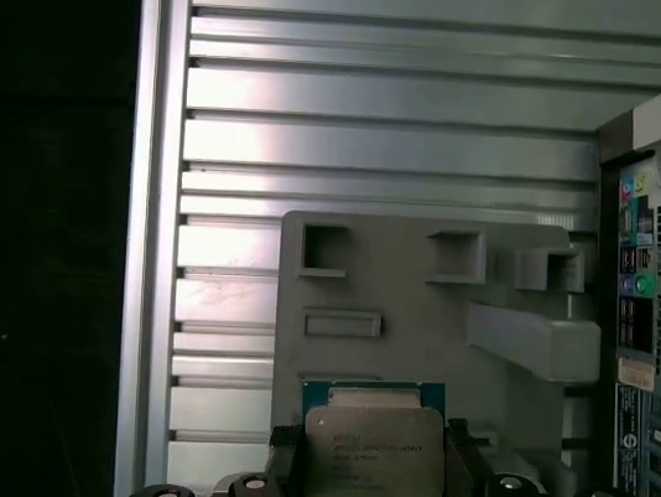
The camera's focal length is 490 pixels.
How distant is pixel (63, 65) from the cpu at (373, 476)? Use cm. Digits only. 134.1
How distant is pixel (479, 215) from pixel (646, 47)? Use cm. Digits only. 19.3
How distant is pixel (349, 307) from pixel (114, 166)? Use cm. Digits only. 102.1
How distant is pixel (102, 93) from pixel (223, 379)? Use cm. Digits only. 106.7
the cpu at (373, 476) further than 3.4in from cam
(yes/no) yes
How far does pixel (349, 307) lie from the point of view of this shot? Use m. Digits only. 0.361
